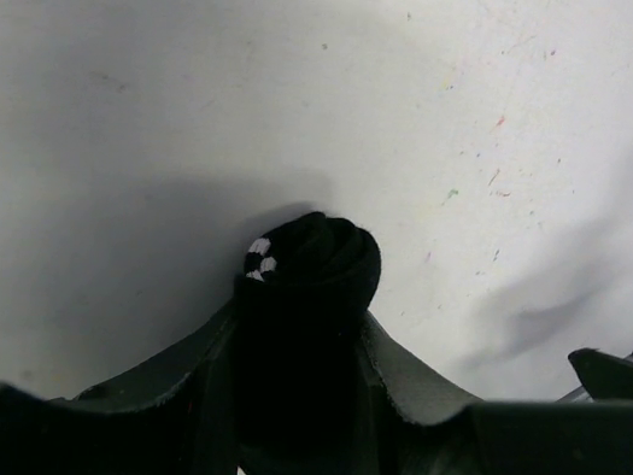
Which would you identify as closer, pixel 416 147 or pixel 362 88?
pixel 362 88

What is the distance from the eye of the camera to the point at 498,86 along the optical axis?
20.0cm

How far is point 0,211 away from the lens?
0.103 metres

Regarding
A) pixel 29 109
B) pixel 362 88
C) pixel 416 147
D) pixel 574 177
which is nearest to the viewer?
pixel 29 109

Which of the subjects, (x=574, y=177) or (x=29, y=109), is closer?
(x=29, y=109)

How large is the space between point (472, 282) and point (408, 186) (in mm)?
92

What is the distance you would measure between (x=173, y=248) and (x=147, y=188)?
0.020 m

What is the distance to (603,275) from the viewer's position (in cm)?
39.5

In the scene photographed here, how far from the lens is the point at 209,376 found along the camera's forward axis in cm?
9.0

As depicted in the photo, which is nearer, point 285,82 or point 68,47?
point 68,47

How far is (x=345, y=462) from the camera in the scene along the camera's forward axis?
0.137m

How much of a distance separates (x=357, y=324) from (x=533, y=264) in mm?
205

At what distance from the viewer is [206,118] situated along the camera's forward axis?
12.5 cm

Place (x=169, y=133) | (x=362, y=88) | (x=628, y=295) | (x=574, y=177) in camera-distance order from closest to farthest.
(x=169, y=133)
(x=362, y=88)
(x=574, y=177)
(x=628, y=295)

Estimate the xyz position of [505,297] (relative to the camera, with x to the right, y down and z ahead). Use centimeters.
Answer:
(11.6, 3.7, 28.8)

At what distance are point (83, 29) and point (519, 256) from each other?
250mm

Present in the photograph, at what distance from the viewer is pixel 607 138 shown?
0.290 meters

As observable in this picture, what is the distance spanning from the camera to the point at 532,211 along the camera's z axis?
0.265 m

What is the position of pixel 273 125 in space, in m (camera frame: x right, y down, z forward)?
(-0.013, -0.032, 0.139)

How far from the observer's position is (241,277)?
0.434 feet

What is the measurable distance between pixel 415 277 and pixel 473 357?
0.359ft

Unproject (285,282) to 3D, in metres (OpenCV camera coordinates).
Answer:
(-0.008, 0.012, 0.127)

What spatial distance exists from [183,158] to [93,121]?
0.024 meters
